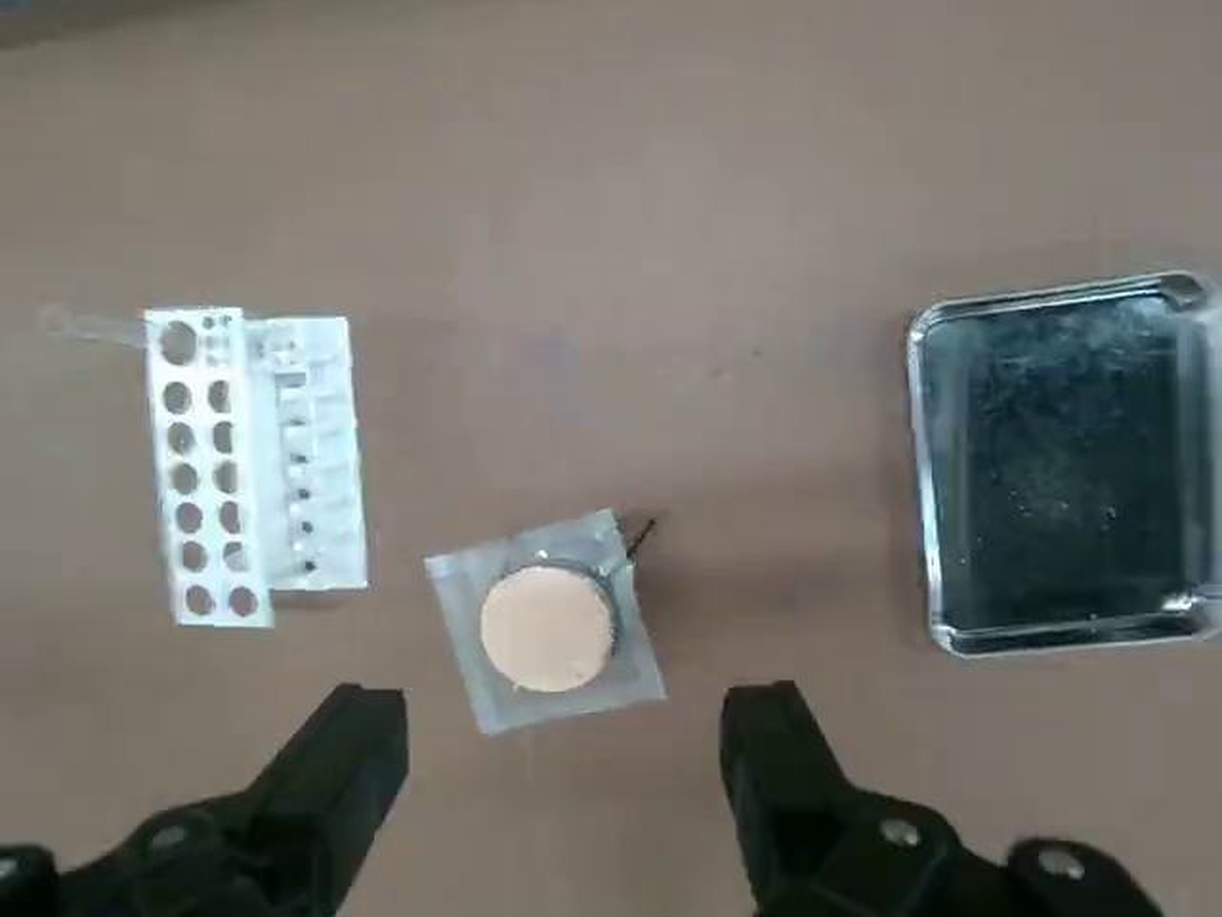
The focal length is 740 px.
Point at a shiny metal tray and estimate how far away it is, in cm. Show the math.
Location: (1068, 469)
Endpoints: (1060, 286), (1088, 648)
Apparent span = sqrt((1088 - 1060)**2 + (648 - 286)**2) = 363 px
Real span ~ 26.7 cm
Distance from the camera = focal length * real span / apparent span = 740 * 26.7 / 363 = 54.4 cm
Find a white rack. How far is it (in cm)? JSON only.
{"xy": [247, 469], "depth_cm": 50.8}
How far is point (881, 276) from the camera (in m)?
0.538
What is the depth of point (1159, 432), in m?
0.530
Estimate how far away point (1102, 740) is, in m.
0.565
